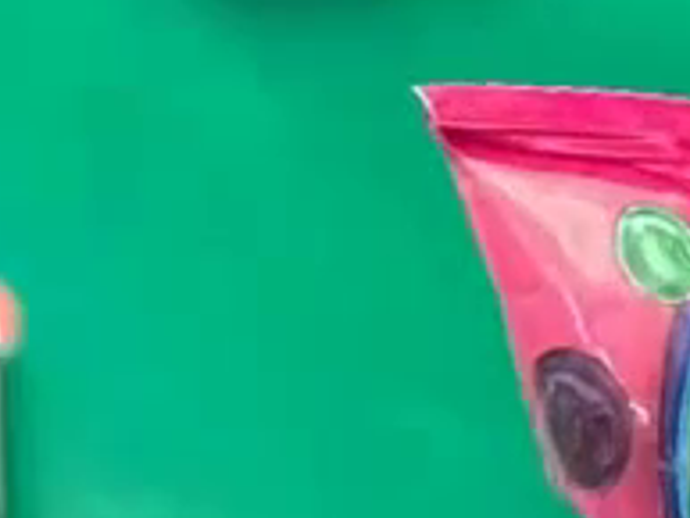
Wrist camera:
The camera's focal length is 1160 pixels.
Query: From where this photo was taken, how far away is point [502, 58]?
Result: approximately 302mm
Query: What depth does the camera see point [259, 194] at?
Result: approximately 320mm
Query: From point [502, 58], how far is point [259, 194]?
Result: approximately 72mm
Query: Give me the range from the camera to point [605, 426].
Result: approximately 93mm
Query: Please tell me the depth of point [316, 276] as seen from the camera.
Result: approximately 305mm
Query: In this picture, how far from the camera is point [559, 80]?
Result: approximately 293mm
